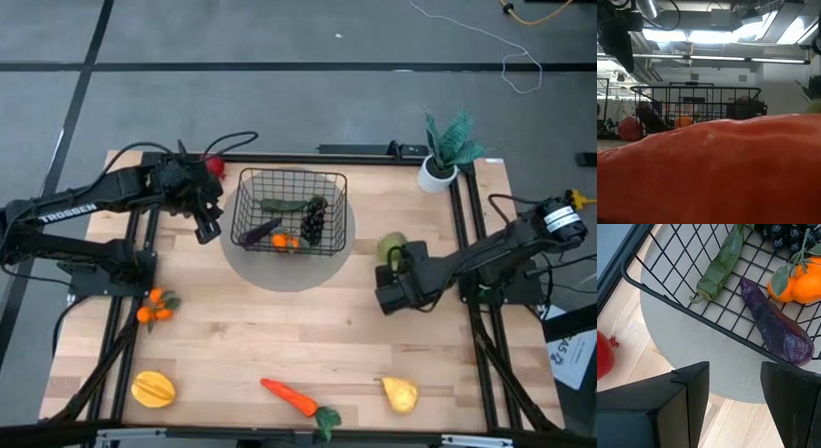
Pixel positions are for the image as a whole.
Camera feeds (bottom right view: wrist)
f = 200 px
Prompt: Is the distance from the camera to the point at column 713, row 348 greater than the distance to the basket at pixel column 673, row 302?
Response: Yes.

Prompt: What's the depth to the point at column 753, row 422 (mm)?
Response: Approximately 265mm.

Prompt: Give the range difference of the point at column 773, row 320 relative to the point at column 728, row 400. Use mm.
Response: Approximately -42mm.

